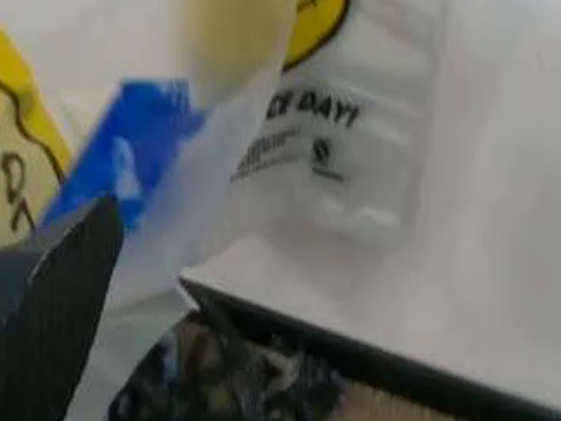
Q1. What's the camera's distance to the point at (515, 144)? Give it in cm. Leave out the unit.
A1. 46.7

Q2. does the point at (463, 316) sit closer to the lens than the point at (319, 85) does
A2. no

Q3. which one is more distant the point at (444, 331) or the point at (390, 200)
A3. point at (444, 331)

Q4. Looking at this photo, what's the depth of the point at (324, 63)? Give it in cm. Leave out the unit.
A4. 47.9

